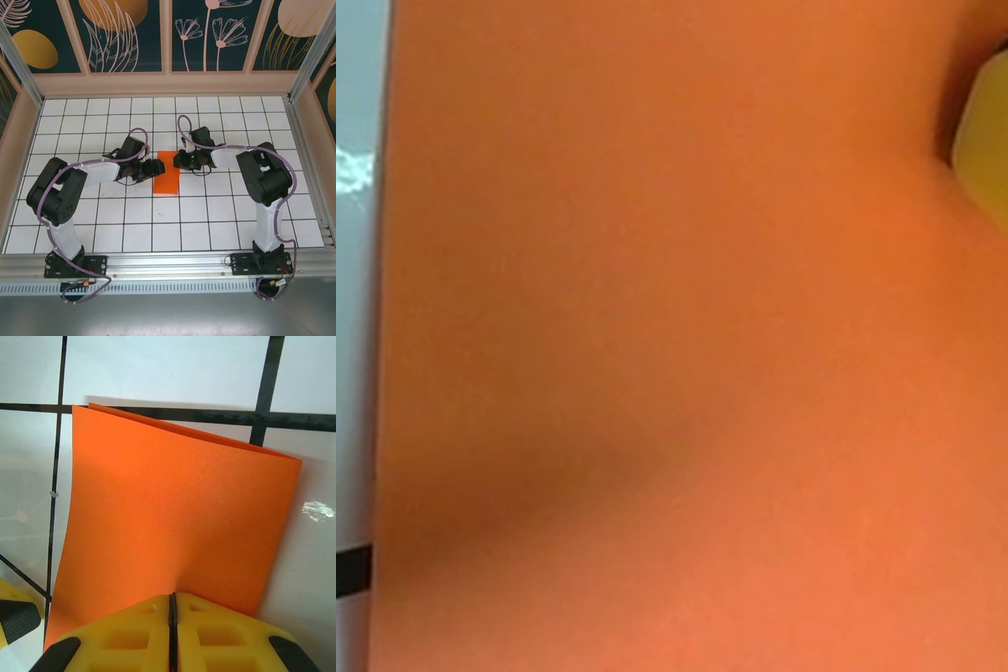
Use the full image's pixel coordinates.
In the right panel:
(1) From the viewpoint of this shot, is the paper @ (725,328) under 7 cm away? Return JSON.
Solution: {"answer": false}
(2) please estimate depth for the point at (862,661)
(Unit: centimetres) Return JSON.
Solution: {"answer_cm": 14.5}
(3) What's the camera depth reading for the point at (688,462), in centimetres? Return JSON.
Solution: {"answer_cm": 12.2}
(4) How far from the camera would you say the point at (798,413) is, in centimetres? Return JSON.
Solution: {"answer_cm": 13.1}
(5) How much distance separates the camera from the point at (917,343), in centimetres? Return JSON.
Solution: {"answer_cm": 14.1}
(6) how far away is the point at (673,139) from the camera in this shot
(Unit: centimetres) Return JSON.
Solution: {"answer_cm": 11.4}
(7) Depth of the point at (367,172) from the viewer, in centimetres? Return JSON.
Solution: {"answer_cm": 9.5}
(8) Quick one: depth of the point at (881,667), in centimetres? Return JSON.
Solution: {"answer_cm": 14.7}
